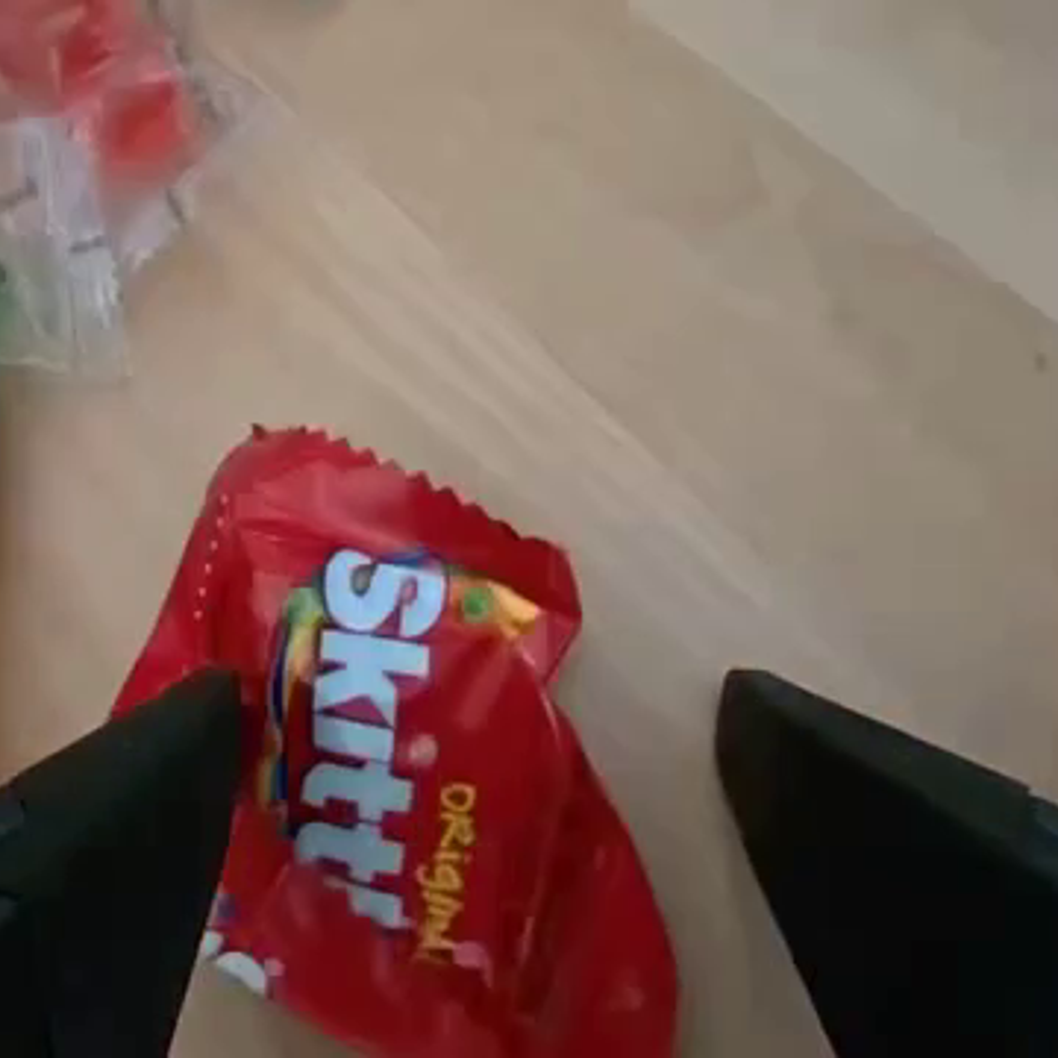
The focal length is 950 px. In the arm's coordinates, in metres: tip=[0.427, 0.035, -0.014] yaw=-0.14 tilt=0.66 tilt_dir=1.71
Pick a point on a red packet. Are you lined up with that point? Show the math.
Red packet: at (409, 777)
Going straight down, the gripper lands at: (486, 697)
Gap right in the image: about -0.006 m
Gap up in the image: about -0.010 m
Image right, in the arm's axes = (cos(yaw), sin(yaw)) = (cos(-0.14), sin(-0.14)) = (0.990, -0.140)
Image up, in the arm's axes = (-sin(yaw), cos(yaw)) = (0.140, 0.990)
Move = gap right * image right + gap up * image up = -0.006 * (0.990, -0.140) + (-0.010) * (0.140, 0.990) = (-0.007, -0.009) m
Target = tip + move = (0.427, 0.035) + (-0.007, -0.009) = (0.420, 0.026) m
Distance to move = sqrt((-0.007)^2 + (-0.009)^2) = 0.011 m
Lined up (within 0.02 m)? 0.011 < 0.02, so yes
